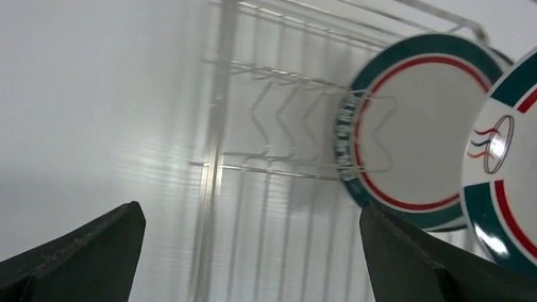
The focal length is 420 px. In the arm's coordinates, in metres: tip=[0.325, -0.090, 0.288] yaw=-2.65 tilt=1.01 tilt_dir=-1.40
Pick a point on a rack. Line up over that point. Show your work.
Rack: at (280, 289)
Going straight down, the gripper lands at: (126, 196)
Gap right in the picture: about 0.167 m
Gap up in the picture: about -0.108 m
Picture right, in the arm's axes = (cos(yaw), sin(yaw)) = (cos(-2.65), sin(-2.65)) = (-0.882, -0.472)
Picture up, in the arm's axes = (-sin(yaw), cos(yaw)) = (0.472, -0.882)
Move = gap right * picture right + gap up * picture up = 0.167 * (-0.882, -0.472) + (-0.108) * (0.472, -0.882) = (-0.198, 0.016) m
Target = tip + move = (0.325, -0.090) + (-0.198, 0.016) = (0.127, -0.074) m
Distance to move = sqrt((-0.198)^2 + 0.016^2) = 0.199 m
Lined up to begin with (within 0.02 m)? 0.199 >= 0.02, so no
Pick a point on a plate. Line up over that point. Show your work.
Plate: at (407, 111)
Going straight down, the gripper lands at: (126, 196)
Gap right in the picture: about 0.270 m
Gap up in the picture: about 0.088 m
Picture right, in the arm's axes = (cos(yaw), sin(yaw)) = (cos(-2.65), sin(-2.65)) = (-0.882, -0.472)
Picture up, in the arm's axes = (-sin(yaw), cos(yaw)) = (0.472, -0.882)
Move = gap right * picture right + gap up * picture up = 0.270 * (-0.882, -0.472) + 0.088 * (0.472, -0.882) = (-0.197, -0.205) m
Target = tip + move = (0.325, -0.090) + (-0.197, -0.205) = (0.128, -0.295) m
Distance to move = sqrt((-0.197)^2 + (-0.205)^2) = 0.284 m
Lined up to begin with (within 0.02 m)? 0.284 >= 0.02, so no
